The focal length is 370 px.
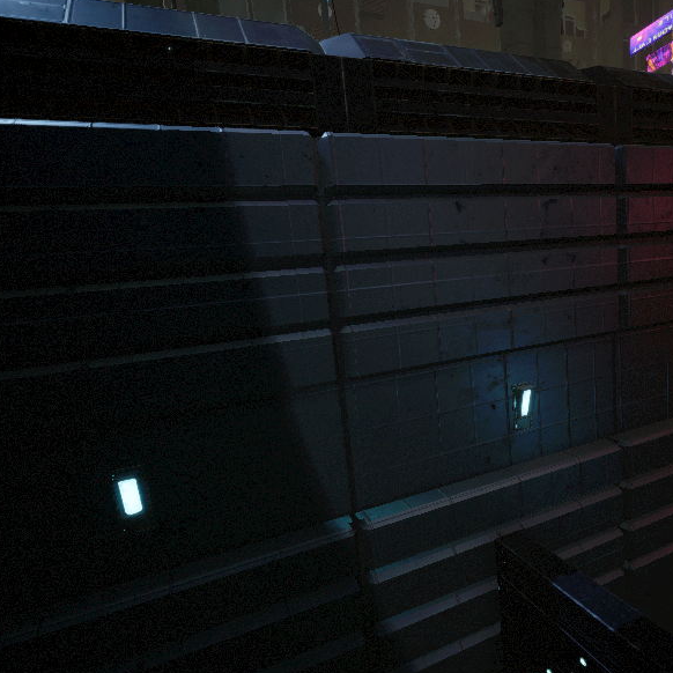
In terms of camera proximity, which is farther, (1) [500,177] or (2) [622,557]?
(2) [622,557]

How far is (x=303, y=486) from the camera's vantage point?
5684 mm

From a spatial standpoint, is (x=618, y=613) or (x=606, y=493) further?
(x=606, y=493)

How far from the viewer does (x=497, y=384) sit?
6.78 meters

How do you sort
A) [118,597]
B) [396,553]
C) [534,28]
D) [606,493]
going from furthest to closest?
[534,28] > [606,493] > [396,553] > [118,597]

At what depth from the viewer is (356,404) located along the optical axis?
19.4ft

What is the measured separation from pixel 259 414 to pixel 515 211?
5456 millimetres

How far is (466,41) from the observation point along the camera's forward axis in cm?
1878

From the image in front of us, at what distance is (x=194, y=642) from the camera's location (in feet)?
16.9

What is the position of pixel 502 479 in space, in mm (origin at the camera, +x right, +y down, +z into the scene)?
(3078, 2648, 6797)

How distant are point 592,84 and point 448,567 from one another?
970 centimetres

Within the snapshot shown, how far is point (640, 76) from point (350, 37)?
6.99 m

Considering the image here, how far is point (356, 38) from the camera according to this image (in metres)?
6.45

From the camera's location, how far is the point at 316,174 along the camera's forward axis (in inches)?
211

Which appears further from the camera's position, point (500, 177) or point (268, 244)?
point (500, 177)

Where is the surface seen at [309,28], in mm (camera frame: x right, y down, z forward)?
(-1157, -13205, 16166)

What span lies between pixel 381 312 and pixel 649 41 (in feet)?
89.5

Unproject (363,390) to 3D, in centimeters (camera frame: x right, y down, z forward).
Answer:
(44, 87, 593)

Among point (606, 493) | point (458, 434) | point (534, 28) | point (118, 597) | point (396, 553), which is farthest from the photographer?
point (534, 28)

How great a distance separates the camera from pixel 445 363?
6.23m

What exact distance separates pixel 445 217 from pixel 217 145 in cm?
354

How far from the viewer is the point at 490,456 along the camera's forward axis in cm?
682

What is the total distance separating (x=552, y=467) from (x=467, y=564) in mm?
2459
